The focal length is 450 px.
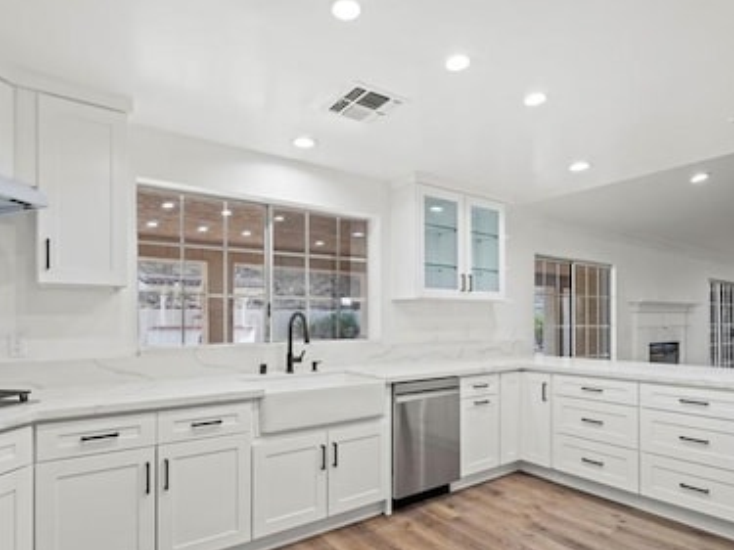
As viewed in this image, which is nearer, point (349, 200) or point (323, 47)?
point (323, 47)

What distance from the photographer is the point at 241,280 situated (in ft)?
10.4

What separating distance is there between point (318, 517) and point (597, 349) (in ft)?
15.4

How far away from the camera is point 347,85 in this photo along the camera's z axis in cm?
243

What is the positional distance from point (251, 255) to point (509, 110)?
1900 millimetres

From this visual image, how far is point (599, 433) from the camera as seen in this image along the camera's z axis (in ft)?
10.4

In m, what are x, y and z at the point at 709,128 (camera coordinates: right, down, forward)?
(2.15, -0.89, 3.00)

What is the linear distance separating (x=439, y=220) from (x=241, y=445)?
2.49 metres

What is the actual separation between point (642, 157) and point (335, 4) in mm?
2751

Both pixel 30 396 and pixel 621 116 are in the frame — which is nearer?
pixel 30 396

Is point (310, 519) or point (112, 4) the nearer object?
point (112, 4)

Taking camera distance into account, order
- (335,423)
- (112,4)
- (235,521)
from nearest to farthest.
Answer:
1. (112,4)
2. (235,521)
3. (335,423)

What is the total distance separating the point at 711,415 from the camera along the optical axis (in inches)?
104

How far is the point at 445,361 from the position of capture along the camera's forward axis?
3.99 metres

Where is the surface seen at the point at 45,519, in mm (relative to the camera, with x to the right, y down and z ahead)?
(-1329, 1020, 1755)

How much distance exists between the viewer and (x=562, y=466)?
333cm

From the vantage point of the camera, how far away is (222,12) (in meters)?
1.89

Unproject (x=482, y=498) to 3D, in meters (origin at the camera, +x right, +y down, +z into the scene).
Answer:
(0.83, 1.63, 3.13)

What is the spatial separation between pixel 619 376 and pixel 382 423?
65.4 inches

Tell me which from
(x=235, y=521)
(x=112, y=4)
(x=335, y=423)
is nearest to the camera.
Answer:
(x=112, y=4)

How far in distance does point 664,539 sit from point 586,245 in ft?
12.7

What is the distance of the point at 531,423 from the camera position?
3602 mm

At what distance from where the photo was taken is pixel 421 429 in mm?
3009
